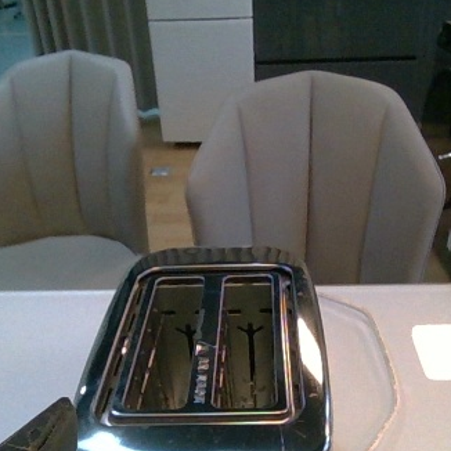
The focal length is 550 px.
1. How far left/right must the TCP travel to sit in line with the toaster at [210, 444]?
(a) right: 0.03 meters
(b) left: 0.03 meters
b
2. quick one: wrist camera frame, up or down for the fingers to point at the toaster at [210, 444]
(a) up
(b) down
b
3. How far in the gripper's pointing direction does the toaster at [210, 444] lie beyond the fingertips?
(a) 0.14 meters
(b) 0.08 meters
(c) 0.05 meters
(d) 0.03 meters
a
